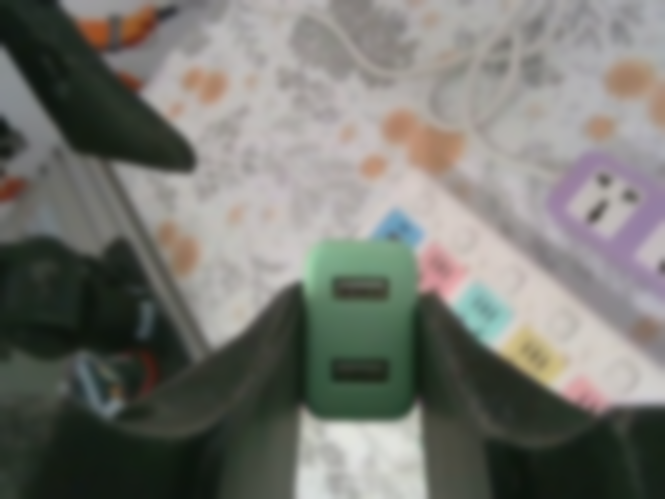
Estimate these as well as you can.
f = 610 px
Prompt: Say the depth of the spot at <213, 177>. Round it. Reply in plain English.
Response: Judging by eye, the spot at <213, 177> is 60 centimeters from the camera.

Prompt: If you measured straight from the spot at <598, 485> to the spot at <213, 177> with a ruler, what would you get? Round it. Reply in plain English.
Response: Measured point to point, the spot at <598, 485> and the spot at <213, 177> are 58 centimeters apart.

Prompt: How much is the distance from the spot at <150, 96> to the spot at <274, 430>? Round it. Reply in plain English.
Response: The distance from the spot at <150, 96> to the spot at <274, 430> is 67 centimeters.

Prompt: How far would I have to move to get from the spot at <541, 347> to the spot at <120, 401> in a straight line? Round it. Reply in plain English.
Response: The direct distance between the spot at <541, 347> and the spot at <120, 401> works out to 38 centimeters.

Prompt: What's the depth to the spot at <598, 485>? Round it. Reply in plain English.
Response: The range from the camera to the spot at <598, 485> is 4 centimeters.

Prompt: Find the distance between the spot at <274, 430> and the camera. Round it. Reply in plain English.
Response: The depth at the spot at <274, 430> is 9 centimeters.

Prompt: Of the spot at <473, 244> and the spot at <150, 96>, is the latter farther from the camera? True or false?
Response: true

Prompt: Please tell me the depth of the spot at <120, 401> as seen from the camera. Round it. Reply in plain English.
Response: The spot at <120, 401> is at a depth of 55 centimeters.

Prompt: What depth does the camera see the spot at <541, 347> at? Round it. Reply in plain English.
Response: The spot at <541, 347> is at a depth of 35 centimeters.

